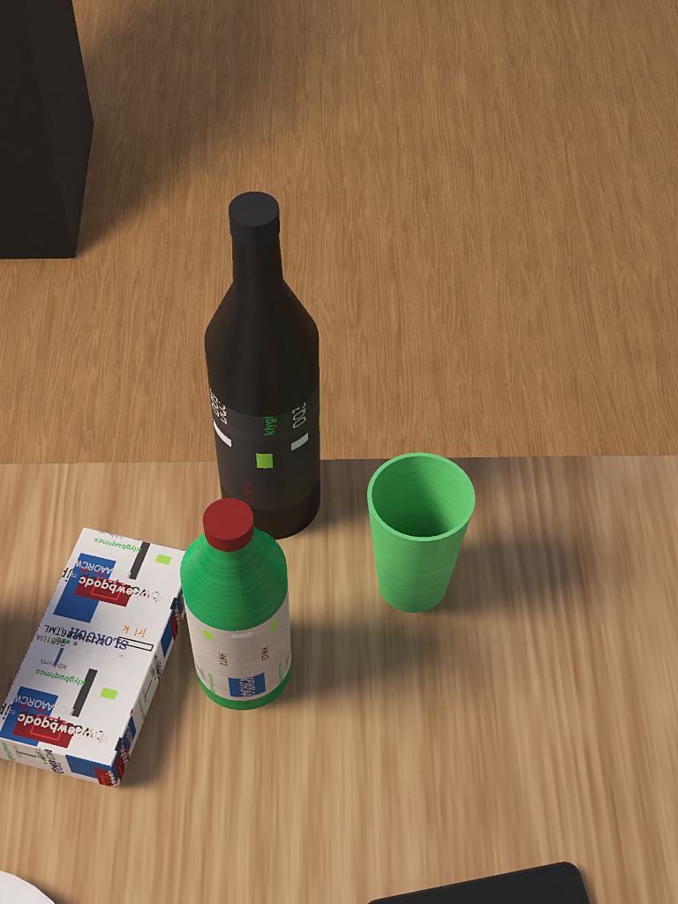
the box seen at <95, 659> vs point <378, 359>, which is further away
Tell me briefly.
That's point <378, 359>.
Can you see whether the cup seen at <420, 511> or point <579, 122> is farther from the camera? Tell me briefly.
Point <579, 122> is the farther one.
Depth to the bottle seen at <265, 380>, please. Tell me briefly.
About 0.85 m from the camera.
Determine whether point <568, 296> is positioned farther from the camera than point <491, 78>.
Nope.
